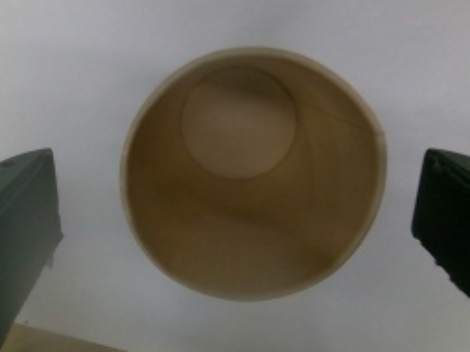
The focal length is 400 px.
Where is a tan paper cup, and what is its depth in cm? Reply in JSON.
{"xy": [253, 174], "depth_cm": 19.0}
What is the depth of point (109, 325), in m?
0.22
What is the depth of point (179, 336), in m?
0.22
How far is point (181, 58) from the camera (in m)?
0.18
